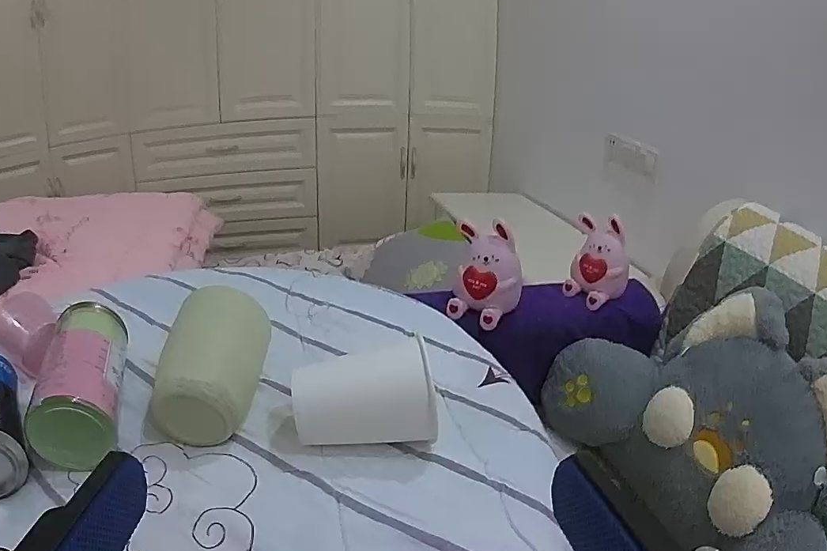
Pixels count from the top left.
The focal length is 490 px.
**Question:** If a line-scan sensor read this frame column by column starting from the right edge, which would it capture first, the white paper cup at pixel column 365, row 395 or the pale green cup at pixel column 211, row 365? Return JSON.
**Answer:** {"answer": "the white paper cup"}

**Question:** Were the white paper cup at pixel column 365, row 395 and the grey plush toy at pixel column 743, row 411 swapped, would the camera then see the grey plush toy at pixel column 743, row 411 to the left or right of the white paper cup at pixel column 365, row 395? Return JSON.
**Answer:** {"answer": "left"}

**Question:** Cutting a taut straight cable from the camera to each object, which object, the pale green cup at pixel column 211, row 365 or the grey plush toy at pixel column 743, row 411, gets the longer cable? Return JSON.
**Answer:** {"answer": "the grey plush toy"}

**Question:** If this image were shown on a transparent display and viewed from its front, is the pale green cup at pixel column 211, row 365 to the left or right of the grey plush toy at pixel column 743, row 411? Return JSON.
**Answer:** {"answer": "left"}

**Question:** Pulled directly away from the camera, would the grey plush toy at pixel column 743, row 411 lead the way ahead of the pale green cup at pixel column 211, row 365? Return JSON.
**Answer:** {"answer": "yes"}

